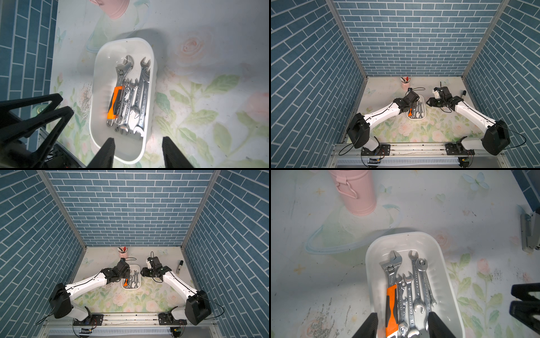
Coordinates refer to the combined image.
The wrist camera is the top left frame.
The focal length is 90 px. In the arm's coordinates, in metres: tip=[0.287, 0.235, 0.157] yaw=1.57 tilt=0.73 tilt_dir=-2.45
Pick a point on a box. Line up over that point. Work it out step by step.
Box: pixel (93, 87)
Spot straight below the gripper: (166, 113)
Gap right in the image ≈ -0.176 m
Gap up in the image ≈ 0.057 m
Image right, in the arm's axes = (cos(yaw), sin(yaw)) = (cos(1.57), sin(1.57)) = (0.001, 1.000)
Image up, in the arm's axes = (-sin(yaw), cos(yaw)) = (-1.000, 0.001)
Move = gap right × image right + gap up × image up = -0.176 × (0.001, 1.000) + 0.057 × (-1.000, 0.001) = (-0.057, -0.176) m
New position = tip + move = (0.287, 0.235) + (-0.057, -0.176) = (0.230, 0.059) m
Length of the move = √((-0.057)² + (-0.176)²) = 0.185 m
Lined up before the move (within 0.02 m)? 0.185 ≥ 0.02, so no
